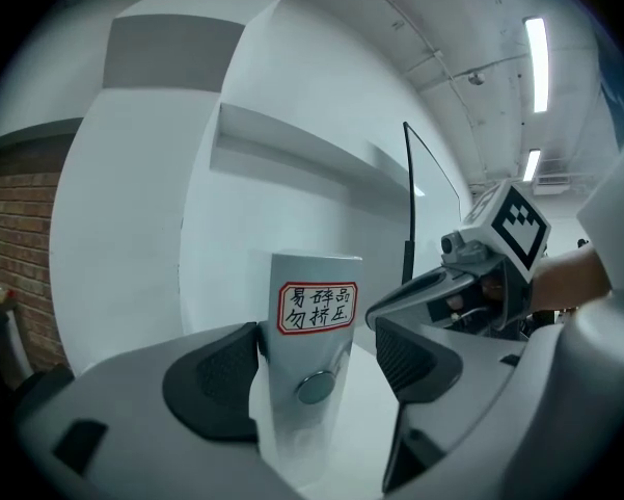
| est. distance the surface at (x=325, y=313) to the surface at (x=335, y=131) (centimetres) | 66.5 |
| distance from camera to the surface at (x=394, y=242) (centimetres) | 100.2 |
| range to the surface at (x=226, y=145) (centimetres) | 46.7 |
| sensor-to-surface at (x=335, y=131) distance (centimetres) | 51.6 |
| Euclidean distance the surface at (x=404, y=172) to the surface at (x=394, y=242) (centimetres) | 46.8 |
| 3D dist the surface at (x=226, y=145) to the surface at (x=229, y=194) (centimetres) | 19.6 |
| camera depth of the surface at (x=229, y=194) (centimetres) | 49.1 |
